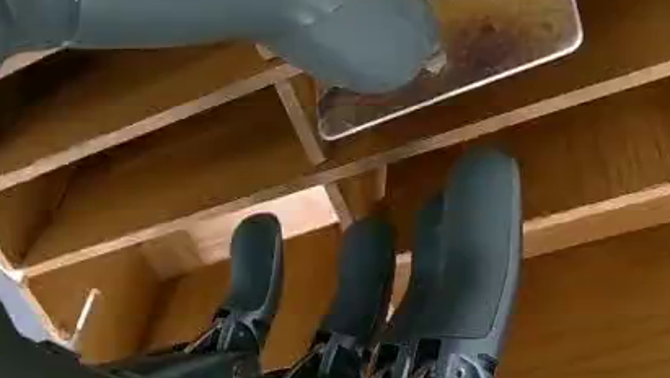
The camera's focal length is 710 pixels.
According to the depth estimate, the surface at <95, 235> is 20cm from the camera.
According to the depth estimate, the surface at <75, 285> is 23cm from the camera.
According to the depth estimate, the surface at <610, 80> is 14cm from the camera.
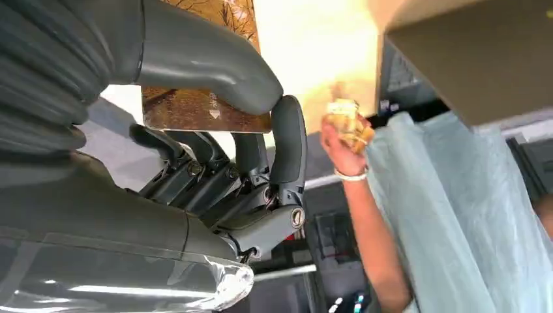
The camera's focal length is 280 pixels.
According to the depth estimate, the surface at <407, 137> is 57cm from the camera.
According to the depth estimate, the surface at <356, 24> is 39cm from the camera.
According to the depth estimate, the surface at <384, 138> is 60cm from the camera.
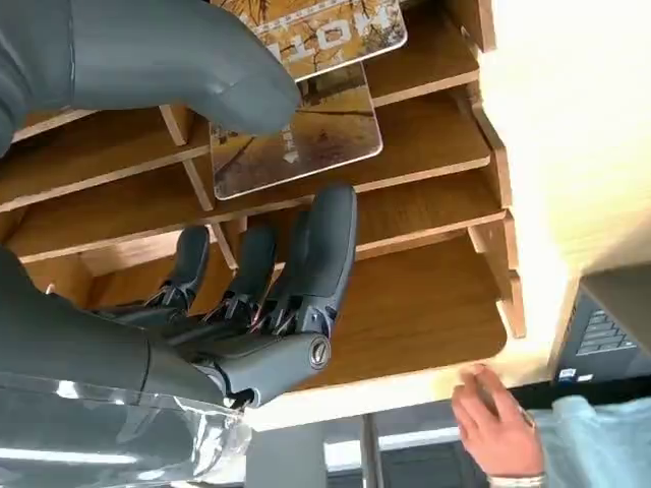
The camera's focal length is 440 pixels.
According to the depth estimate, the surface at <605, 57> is 24cm from the camera.
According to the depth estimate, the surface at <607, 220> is 34cm from the camera.
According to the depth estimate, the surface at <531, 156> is 28cm from the camera.
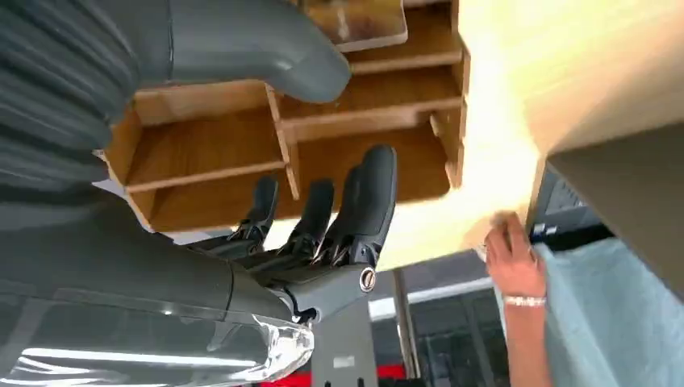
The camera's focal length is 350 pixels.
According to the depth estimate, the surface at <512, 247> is 53cm from the camera.
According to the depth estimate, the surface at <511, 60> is 30cm from the camera.
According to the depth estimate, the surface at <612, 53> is 30cm from the camera.
